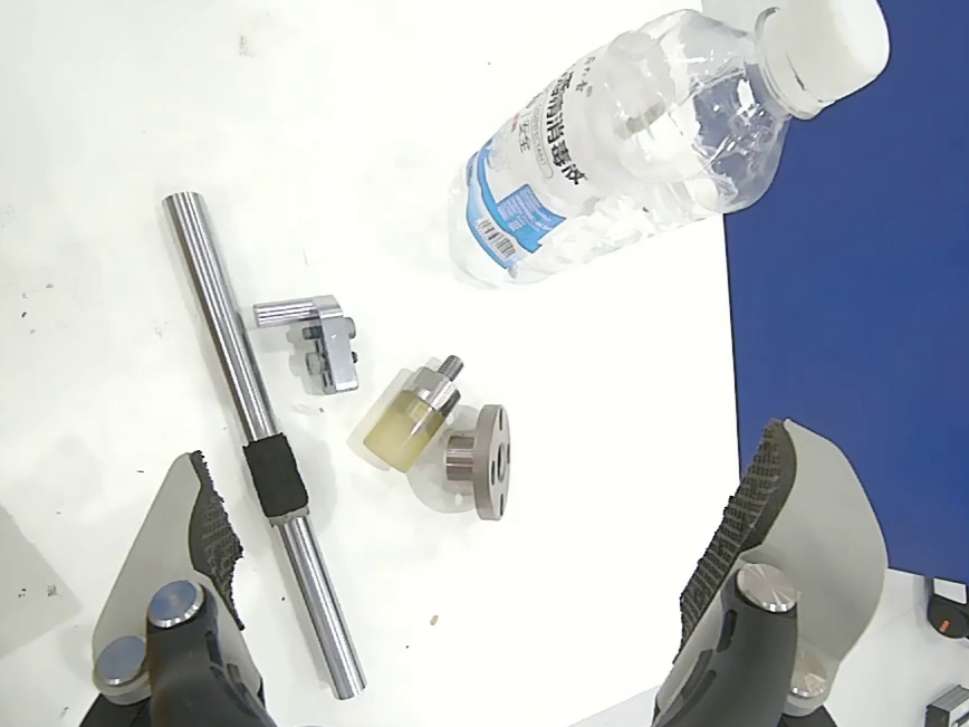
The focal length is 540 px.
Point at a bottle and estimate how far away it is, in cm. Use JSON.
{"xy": [665, 130], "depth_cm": 16.0}
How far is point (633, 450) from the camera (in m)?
0.336
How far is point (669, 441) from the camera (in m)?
0.350
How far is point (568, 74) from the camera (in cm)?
18.5
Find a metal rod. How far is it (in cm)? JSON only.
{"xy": [189, 212], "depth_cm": 21.5}
